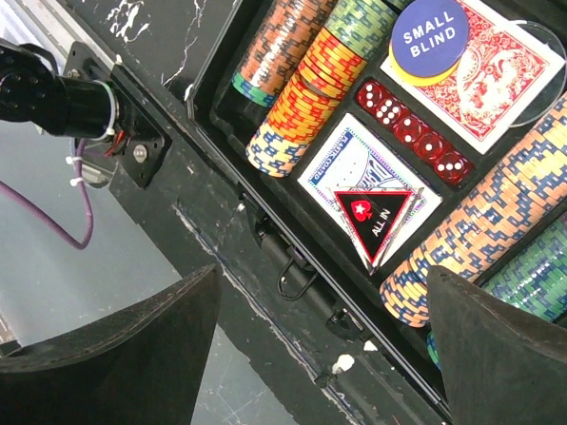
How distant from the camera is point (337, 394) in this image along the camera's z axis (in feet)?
1.141

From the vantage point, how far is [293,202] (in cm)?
30.6

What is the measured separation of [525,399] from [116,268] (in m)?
0.517

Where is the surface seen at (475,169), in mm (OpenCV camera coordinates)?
(119, -27, 246)

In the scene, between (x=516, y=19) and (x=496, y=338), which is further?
(x=516, y=19)

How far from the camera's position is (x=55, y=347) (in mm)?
79

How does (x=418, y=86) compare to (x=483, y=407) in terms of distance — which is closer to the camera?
(x=483, y=407)

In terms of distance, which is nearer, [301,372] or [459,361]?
[459,361]

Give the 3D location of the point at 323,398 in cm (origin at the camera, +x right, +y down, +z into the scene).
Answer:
(3.6, 16.4, 35.6)

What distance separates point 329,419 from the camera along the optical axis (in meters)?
0.354

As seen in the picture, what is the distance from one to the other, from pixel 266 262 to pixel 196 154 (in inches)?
5.23

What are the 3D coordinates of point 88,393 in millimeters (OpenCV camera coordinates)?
(-31, 29, 70)

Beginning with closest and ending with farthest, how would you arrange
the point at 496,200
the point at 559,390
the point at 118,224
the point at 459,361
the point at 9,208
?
1. the point at 559,390
2. the point at 459,361
3. the point at 496,200
4. the point at 118,224
5. the point at 9,208

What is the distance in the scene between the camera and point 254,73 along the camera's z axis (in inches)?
12.14

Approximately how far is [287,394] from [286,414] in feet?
0.069

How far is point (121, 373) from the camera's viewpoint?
0.263ft

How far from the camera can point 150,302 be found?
10.7cm

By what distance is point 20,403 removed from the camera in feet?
0.183

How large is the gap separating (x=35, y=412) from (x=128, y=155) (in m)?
0.450

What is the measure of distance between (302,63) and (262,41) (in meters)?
0.037

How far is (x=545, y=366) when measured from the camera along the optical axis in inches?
2.48

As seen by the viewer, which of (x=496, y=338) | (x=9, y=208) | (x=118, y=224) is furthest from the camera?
(x=9, y=208)

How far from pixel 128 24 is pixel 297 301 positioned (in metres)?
0.346
